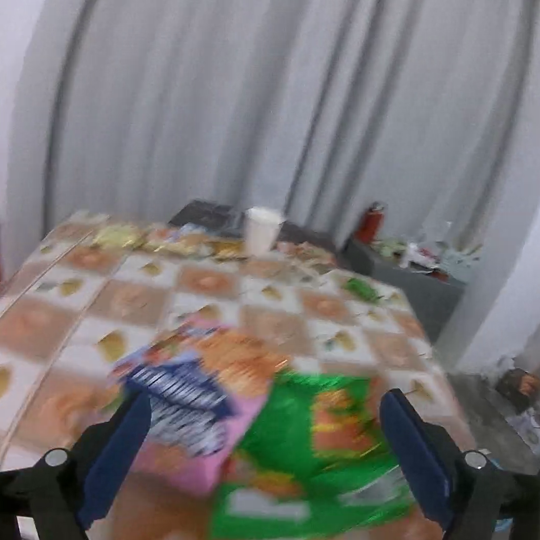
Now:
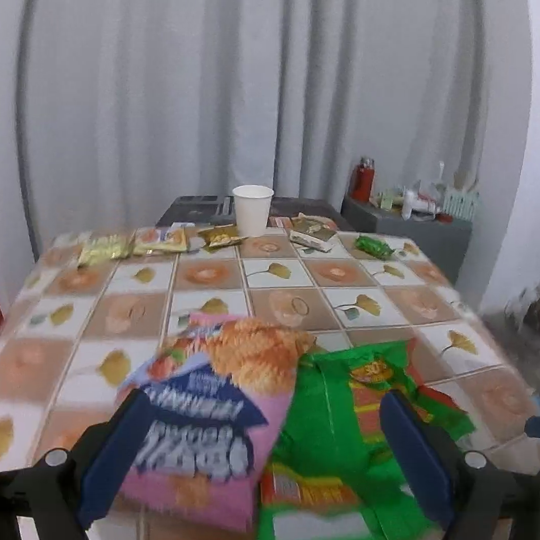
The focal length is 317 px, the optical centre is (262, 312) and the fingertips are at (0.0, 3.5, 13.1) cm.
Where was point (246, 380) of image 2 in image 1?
[229, 380]
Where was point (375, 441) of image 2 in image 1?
[323, 456]
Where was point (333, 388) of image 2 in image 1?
[298, 405]
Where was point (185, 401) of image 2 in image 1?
[174, 386]
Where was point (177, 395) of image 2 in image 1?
[167, 380]
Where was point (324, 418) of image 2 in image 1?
[285, 427]
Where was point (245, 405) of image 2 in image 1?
[226, 398]
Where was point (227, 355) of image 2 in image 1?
[215, 356]
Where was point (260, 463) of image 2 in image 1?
[228, 449]
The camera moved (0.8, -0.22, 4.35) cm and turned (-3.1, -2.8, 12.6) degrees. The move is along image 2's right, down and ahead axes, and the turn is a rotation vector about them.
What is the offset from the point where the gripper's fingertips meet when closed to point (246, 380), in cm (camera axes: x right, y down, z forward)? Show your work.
In image 1: (229, 380)
Lens distortion: too large to triangulate
Depth ≈ 24.0 cm
Right of the camera ≈ -1.2 cm
Down from the camera ≈ 5.3 cm
From the fingertips = (right, down, depth) - fingertips = (-1.2, 5.3, 24.0) - (0.0, 3.5, 13.1) = (-1.2, 1.8, 10.9) cm
If I closed now, would that point be between the fingertips? no
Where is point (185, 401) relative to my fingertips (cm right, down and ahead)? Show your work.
In image 1: (174, 386)
Lens distortion: small
Corrected for the turn = (174, 386) rotated by (3.1, 2.8, -12.6) degrees = (207, 383)
Shift in x = 207 - 185 = 22 px
Pixels from centre = 207 - 262 = -55 px
Depth = (focal length · move right - pixels from centre · move ahead) / shift = (317 · 0.8 - (-55) · 4.35) / 22 = (253.6 - (-239.25)) / 22 = 492.85 / 22 = 22.4 cm
Right of the camera ≈ -5.7 cm
Down from the camera ≈ 6.7 cm
From the fingertips = (right, down, depth) - fingertips = (-5.7, 6.7, 22.4) - (0.0, 3.5, 13.1) = (-5.7, 3.2, 9.3) cm
If I closed now, would that point be between the fingertips? no
